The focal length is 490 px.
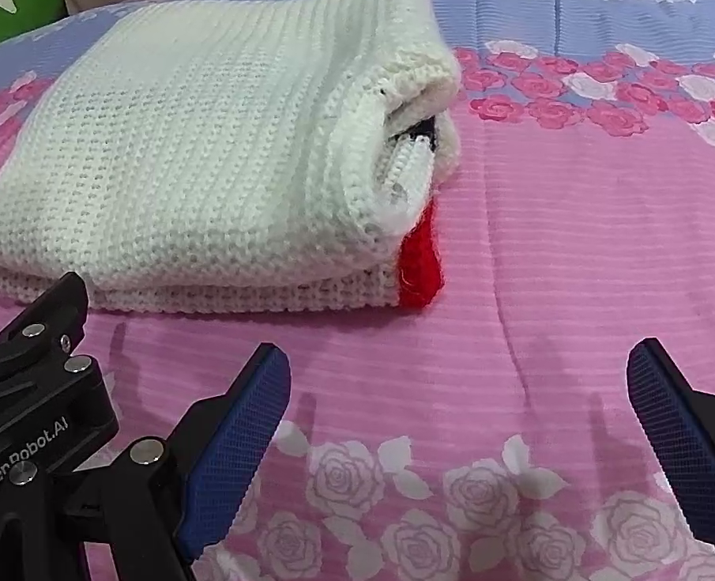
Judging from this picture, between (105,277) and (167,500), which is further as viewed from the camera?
(105,277)

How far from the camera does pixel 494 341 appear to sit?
0.173 metres

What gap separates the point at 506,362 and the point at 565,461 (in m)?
0.042

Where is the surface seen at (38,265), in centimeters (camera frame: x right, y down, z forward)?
(-14.7, -0.4, 18.7)

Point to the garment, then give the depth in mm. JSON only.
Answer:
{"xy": [204, 156], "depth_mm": 178}

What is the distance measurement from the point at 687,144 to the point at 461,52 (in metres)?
0.169

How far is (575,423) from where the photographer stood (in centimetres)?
14.9

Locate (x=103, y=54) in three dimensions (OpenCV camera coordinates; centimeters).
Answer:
(-14.9, -12.1, 22.3)

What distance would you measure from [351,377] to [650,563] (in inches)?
4.68

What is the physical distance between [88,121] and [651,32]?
1.342 feet

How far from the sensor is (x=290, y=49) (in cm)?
20.5

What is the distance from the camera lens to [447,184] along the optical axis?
230 millimetres

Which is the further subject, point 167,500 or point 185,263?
point 185,263

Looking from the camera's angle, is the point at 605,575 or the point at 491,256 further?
the point at 491,256

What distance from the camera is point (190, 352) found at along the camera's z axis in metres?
0.182

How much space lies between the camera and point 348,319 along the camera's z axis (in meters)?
0.186

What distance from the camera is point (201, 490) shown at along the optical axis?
7.8 cm

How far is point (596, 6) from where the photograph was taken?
13.32 inches
